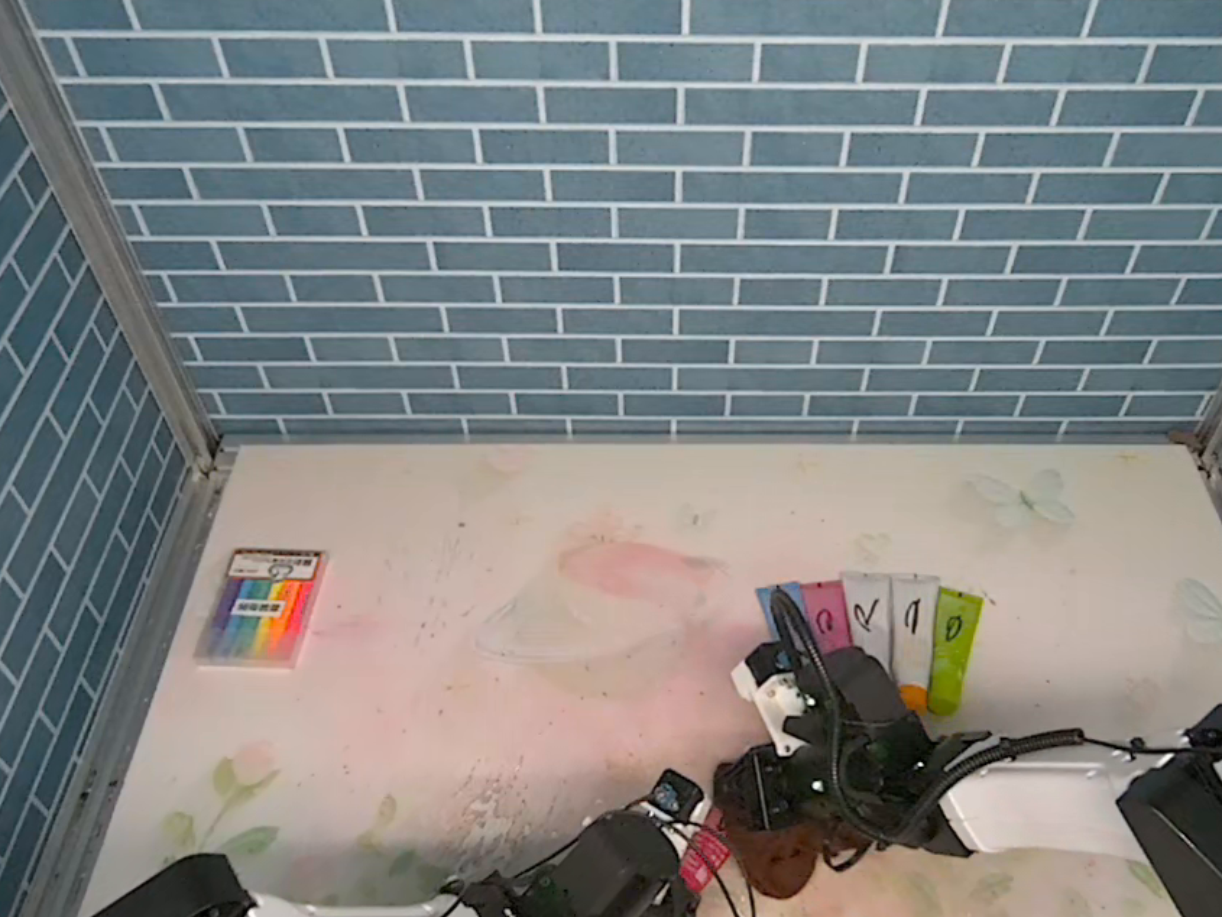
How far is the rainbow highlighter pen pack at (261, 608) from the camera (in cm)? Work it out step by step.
Real span ≈ 12.7 cm
Edge pixels: (245, 665), (277, 550)
Span in pixels = √((277 − 245)² + (665 − 550)²) = 119 px
Focal length ≈ 1060 px
Depth = focal length × real span / span in pixels = 1060 × 12.7 / 119 = 113.1 cm
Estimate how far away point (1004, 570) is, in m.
1.127
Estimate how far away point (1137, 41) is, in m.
0.916
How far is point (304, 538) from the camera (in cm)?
113.4
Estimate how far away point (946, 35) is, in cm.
90.7
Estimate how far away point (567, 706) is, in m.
1.018
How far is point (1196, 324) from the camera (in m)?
1.150
